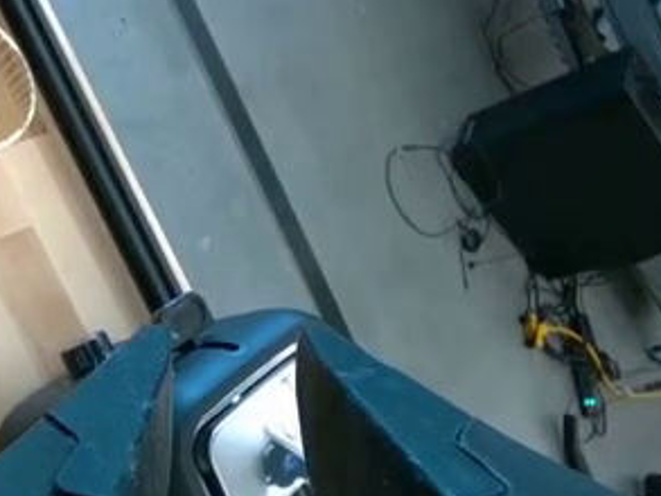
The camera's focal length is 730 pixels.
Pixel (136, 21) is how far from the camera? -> Roughly 5.5 feet.
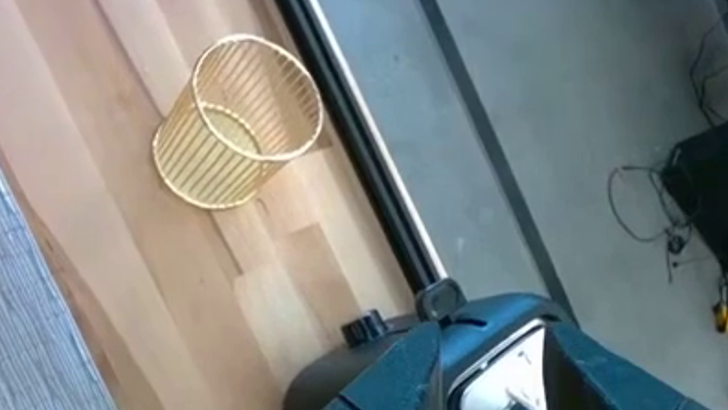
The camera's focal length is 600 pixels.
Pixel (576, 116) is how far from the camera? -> Roughly 6.8 feet.
